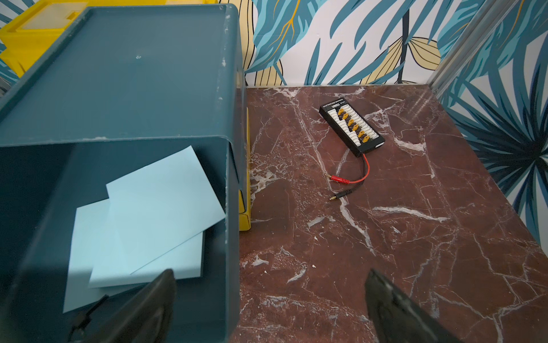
Need to know how much deeper point (x=441, y=192) is than point (x=174, y=133). Give it in cm.
The gap is 22.6 centimetres.
Work out how far point (x=224, y=103) is from the camera's viewpoint. Give it in cm.
Somewhere near 15.6 centimetres.
Tell me how far it is between point (x=441, y=192) and point (x=460, y=274). Give it in cm.
My estimate is 13.4 centimetres.
Estimate the extra distance from the camera to point (x=460, y=274) compared with point (x=130, y=188). Give it in cm.
I'd say 11.2 centimetres.
Is point (x=216, y=130) more distant from the camera than 11 centimetres?
Yes
